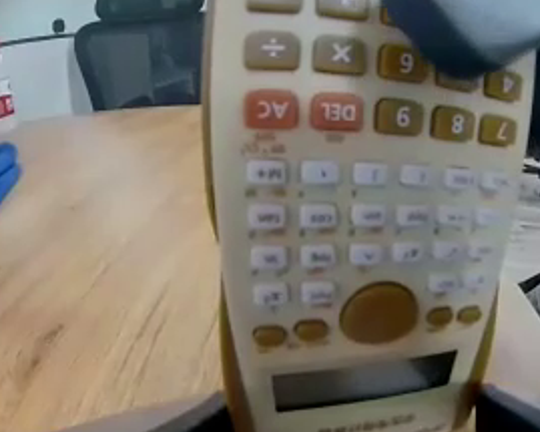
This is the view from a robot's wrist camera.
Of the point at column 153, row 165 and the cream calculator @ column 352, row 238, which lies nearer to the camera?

That would be the cream calculator @ column 352, row 238.

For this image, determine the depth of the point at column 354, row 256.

Roughly 6.4 centimeters.

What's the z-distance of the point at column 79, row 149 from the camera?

44.8 centimeters.

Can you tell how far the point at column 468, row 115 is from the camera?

That's 5.6 centimeters.

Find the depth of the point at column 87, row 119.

Looks like 66.0 centimeters.

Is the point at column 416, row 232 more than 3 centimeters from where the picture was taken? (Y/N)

Y

